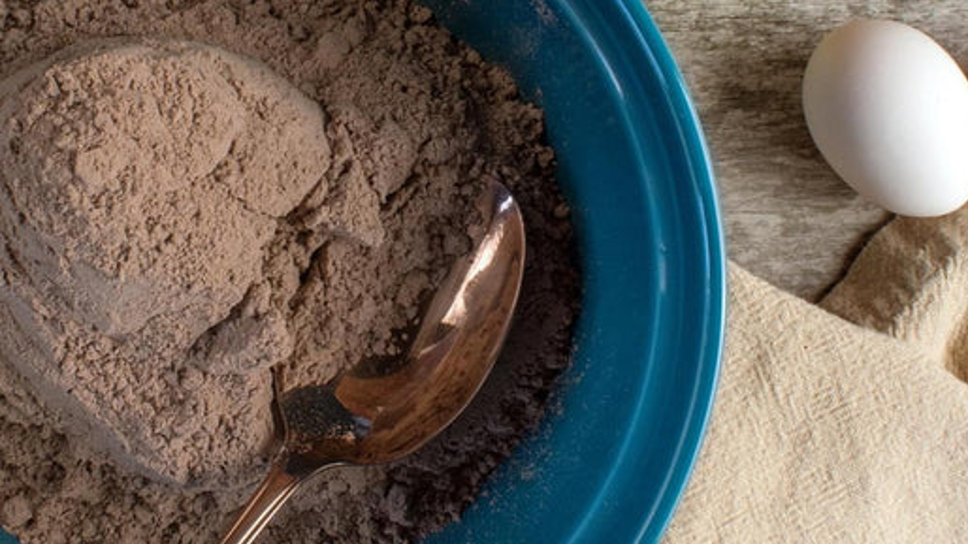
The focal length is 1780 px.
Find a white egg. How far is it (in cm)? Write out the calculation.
Position in the image: (895, 117)
Edges: (831, 32), (961, 204)
Apparent span = √((961 − 831)² + (204 − 32)²) = 216 px
Actual span ≈ 5.6 cm
Distance from the camera = focal length × actual span / apparent span = 1780 × 5.6 / 216 = 46.1 cm
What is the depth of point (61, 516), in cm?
45.6
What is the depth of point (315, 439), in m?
0.444
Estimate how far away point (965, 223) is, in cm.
49.1
